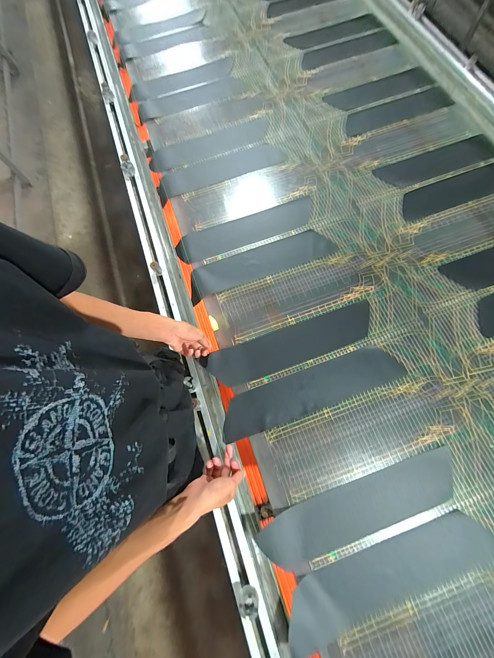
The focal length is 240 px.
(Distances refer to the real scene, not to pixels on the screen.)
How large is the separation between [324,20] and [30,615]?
6.378 feet

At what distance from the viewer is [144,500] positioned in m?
0.287

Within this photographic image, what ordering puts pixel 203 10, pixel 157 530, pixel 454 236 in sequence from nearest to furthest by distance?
pixel 157 530 < pixel 454 236 < pixel 203 10

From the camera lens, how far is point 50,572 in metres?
0.191

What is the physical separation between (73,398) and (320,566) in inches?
23.62

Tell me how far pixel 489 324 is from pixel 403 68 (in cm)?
110.3

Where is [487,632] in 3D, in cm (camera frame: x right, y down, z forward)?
(46.5, 58.8, 46.5)

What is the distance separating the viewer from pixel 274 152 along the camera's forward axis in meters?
0.852

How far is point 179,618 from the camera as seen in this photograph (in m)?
1.019

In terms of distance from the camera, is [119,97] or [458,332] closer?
[458,332]

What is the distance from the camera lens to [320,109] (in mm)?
910

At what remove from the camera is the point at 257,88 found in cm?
95.5

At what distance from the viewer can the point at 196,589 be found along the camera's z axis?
1033mm

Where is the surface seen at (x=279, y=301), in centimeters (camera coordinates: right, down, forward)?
(9.5, -8.0, 69.0)

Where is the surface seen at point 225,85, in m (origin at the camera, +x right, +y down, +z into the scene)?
(-0.088, -0.980, 0.968)

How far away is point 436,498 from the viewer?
540 mm

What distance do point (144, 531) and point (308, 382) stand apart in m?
0.434

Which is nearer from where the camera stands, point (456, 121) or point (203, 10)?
point (456, 121)

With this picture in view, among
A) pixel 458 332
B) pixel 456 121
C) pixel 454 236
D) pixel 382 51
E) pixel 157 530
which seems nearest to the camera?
pixel 157 530

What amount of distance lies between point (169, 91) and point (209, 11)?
1.921 feet

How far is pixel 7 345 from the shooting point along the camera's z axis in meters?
0.222

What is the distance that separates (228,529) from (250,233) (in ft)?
2.528
